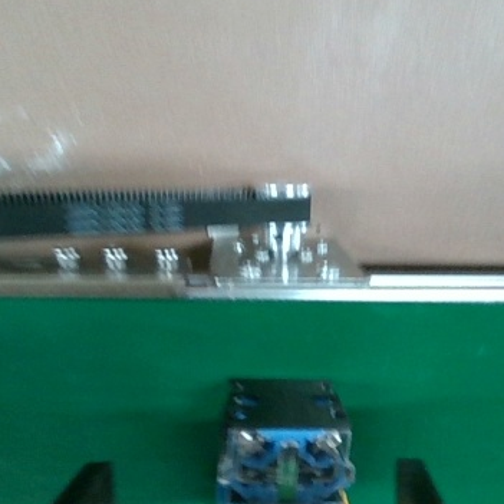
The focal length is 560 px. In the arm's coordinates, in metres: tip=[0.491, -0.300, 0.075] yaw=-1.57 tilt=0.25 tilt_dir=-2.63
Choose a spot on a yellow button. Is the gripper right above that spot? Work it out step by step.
Yellow button: at (283, 470)
Going straight down, the gripper lands at: (256, 479)
Gap right in the image ≈ 0.008 m
Gap up in the image ≈ 0.007 m
Image right, in the arm's axes = (cos(yaw), sin(yaw)) = (cos(-1.57), sin(-1.57)) = (0.001, -1.000)
Image up, in the arm's axes = (-sin(yaw), cos(yaw)) = (1.000, 0.001)
Move = gap right × image right + gap up × image up = 0.008 × (0.001, -1.000) + 0.007 × (1.000, 0.001) = (0.007, -0.008) m
Goal = tip + move = (0.491, -0.300) + (0.007, -0.008) = (0.498, -0.308) m
Distance to move = √(0.007² + (-0.008)²) = 0.011 m
Lined up (within 0.02 m)? 0.011 < 0.02, so yes
